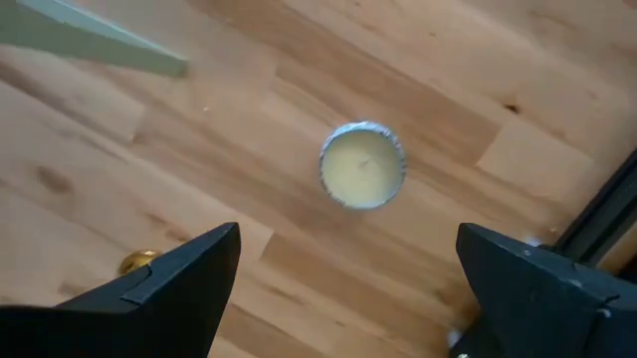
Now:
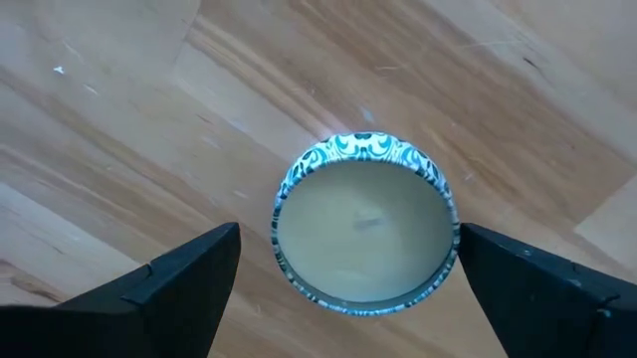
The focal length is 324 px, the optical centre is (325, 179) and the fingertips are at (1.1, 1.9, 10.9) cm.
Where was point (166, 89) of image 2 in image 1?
[258, 114]
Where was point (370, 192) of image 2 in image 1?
[362, 145]
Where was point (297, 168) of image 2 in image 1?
[327, 138]
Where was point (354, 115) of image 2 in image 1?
[352, 115]
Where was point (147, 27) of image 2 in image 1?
[250, 84]
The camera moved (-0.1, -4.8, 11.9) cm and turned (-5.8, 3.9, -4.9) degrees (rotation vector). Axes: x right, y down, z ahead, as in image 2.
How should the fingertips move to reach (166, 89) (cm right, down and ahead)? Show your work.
In image 1: (258, 114)
Lens distortion: small
With the camera's turn undone = (258, 114) rotated by (5.8, -3.9, 4.9) degrees = (240, 71)
Disparity in x = 240 - 166 = 74 px
Pixels from centre = 240 - 325 = -85 px
Depth = (focal length · move right - pixels from centre · move ahead) / disparity = (324 · (-0.1) - (-85) · 11.9) / 74 = (-32.4 - (-1011.5)) / 74 = 979.1 / 74 = 13.2 cm
Right of the camera = (x - centre x) · depth / focal length = (166 - 325) · 13.2 / 324 = -6.5 cm
Down from the camera = (y - centre y) · depth / focal length = (89 - 179) · 13.2 / 324 = -3.7 cm
Offset = (right, down, depth) - fingertips = (-6.5, -3.7, 13.2) - (1.1, 1.9, 10.9) = (-7.6, -5.6, 2.3) cm
Would closing now pinch that exact spot? no
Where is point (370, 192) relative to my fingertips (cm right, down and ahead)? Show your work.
In image 1: (362, 145)
Lens distortion: small
With the camera's turn undone = (362, 145) rotated by (5.8, -3.9, 4.9) degrees = (344, 114)
Disparity in y = 114 - 192 = -78 px
Pixels from centre = 114 - 179 = -65 px
Depth = (focal length · move down - pixels from centre · move ahead) / disparity = (324 · (-4.8) - (-65) · 11.9) / (-78) = (-1555.2 - (-773.5)) / (-78) = -781.7 / (-78) = 10.0 cm
Right of the camera = (x - centre x) · depth / focal length = (370 - 325) · 10.0 / 324 = 1.4 cm
Down from the camera = (y - centre y) · depth / focal length = (192 - 179) · 10.0 / 324 = 0.4 cm
Offset = (right, down, depth) - fingertips = (1.4, 0.4, 10.0) - (1.1, 1.9, 10.9) = (0.3, -1.5, -0.9) cm
Would closing now pinch that exact spot? maybe
